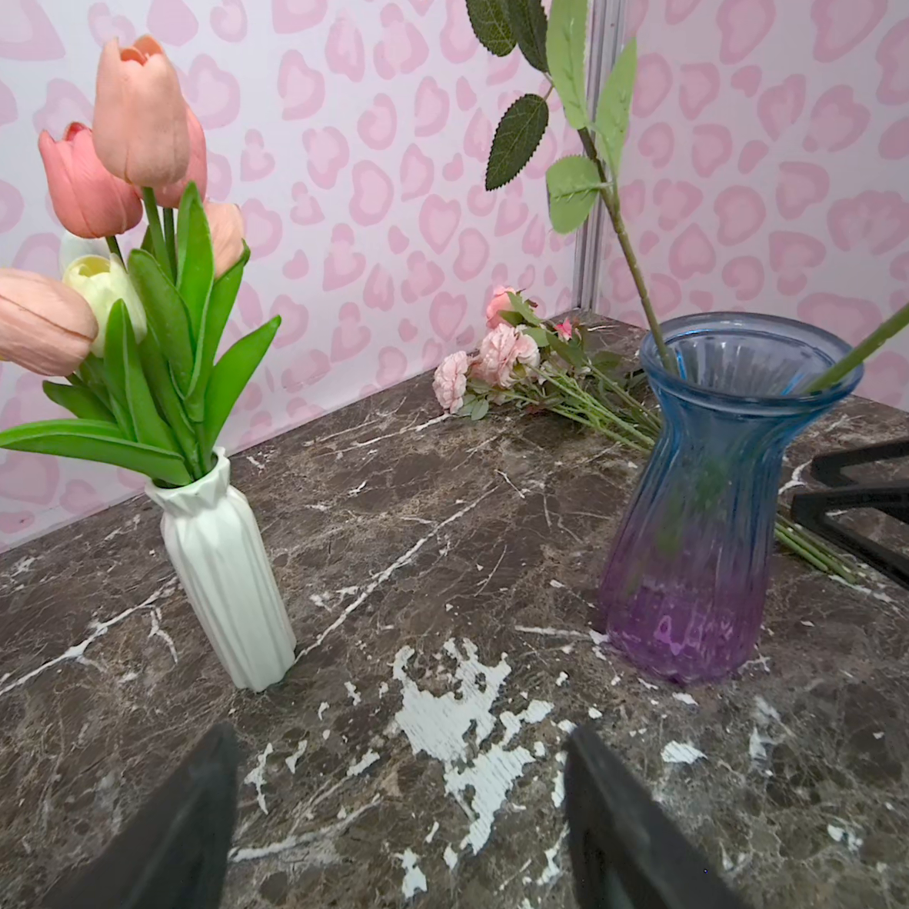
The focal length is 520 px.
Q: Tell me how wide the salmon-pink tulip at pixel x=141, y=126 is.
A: About 0.032 m, judging by the image.
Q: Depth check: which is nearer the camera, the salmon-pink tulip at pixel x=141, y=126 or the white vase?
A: The salmon-pink tulip is the nearer one.
